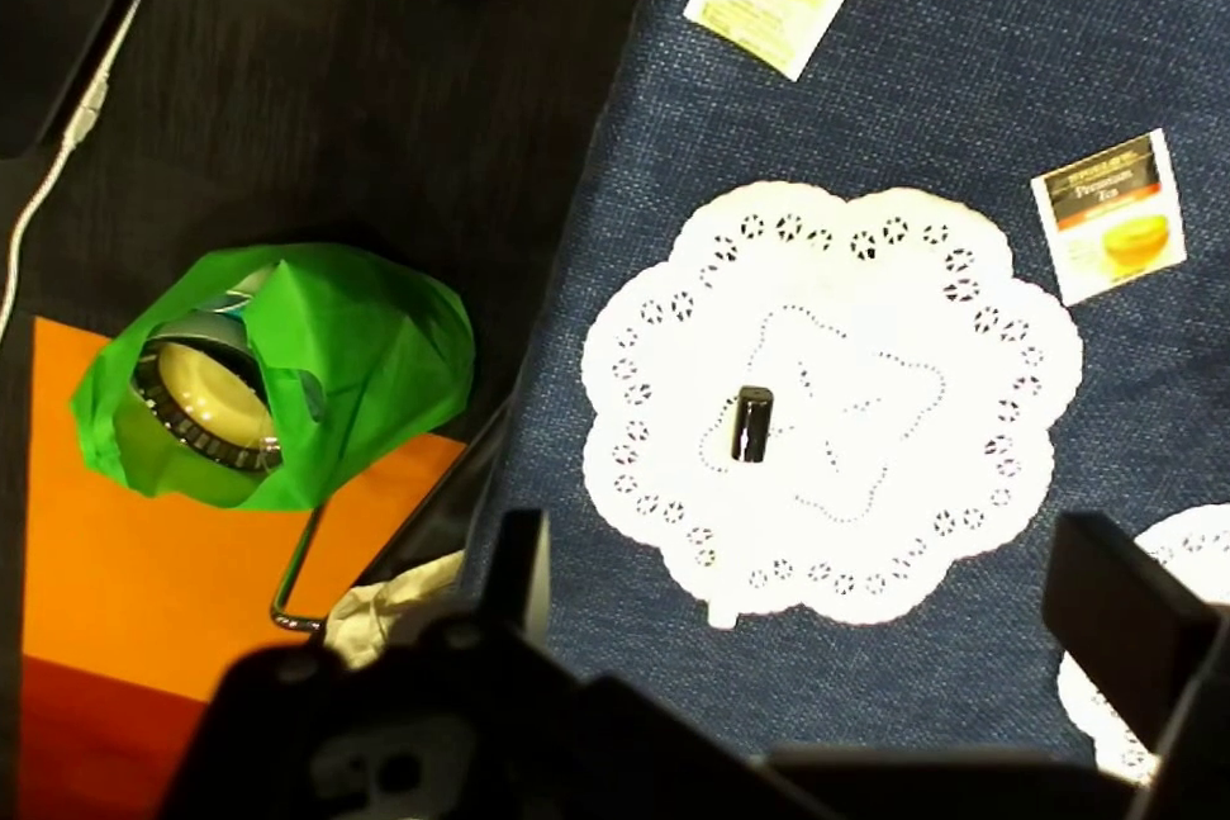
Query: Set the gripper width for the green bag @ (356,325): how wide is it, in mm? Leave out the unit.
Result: 296
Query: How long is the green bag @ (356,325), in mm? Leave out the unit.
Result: 416
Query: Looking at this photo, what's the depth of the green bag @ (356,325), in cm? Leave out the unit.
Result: 97.3
